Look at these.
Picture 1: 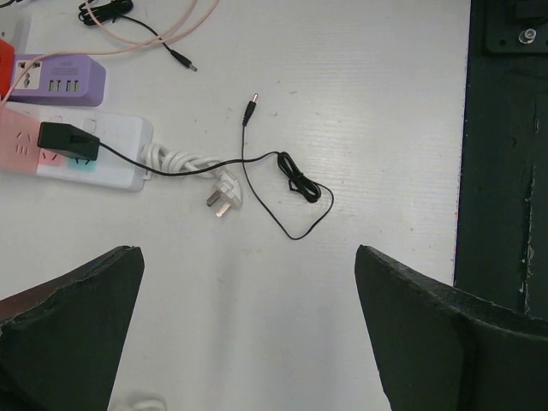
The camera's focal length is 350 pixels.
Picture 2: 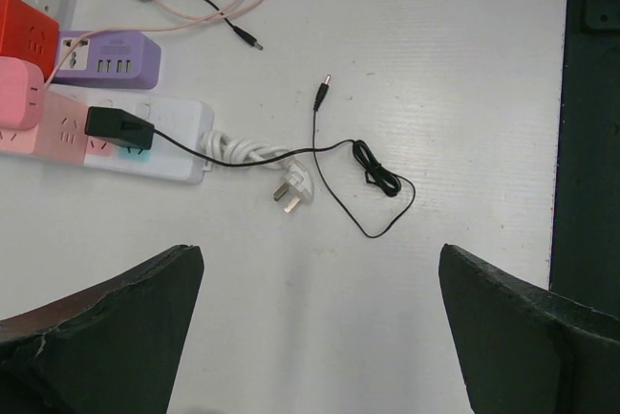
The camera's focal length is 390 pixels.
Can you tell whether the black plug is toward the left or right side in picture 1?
left
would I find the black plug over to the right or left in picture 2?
left
